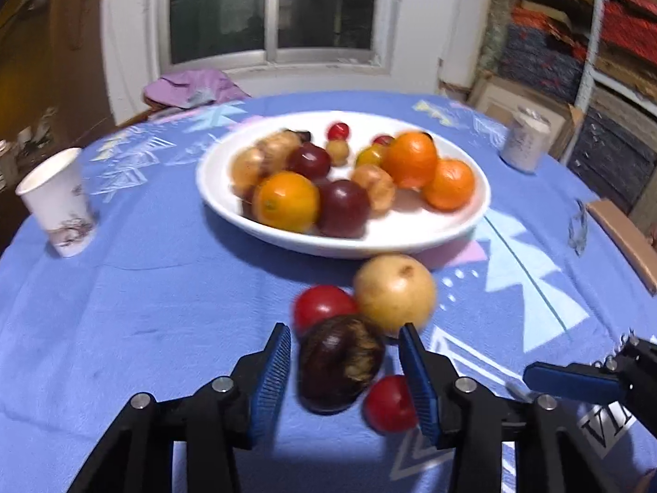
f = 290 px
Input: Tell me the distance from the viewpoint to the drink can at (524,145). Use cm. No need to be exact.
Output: The drink can at (524,145) sits about 32 cm away.
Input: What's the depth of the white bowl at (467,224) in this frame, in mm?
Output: The depth is 172 mm.
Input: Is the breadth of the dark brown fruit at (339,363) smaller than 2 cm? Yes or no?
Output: no
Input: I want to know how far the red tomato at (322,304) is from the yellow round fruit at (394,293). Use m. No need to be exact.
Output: I get 0.03 m.
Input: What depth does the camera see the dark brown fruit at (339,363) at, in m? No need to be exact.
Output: 0.11 m from the camera.
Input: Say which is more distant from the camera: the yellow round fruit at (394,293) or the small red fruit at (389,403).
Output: Looks like the yellow round fruit.
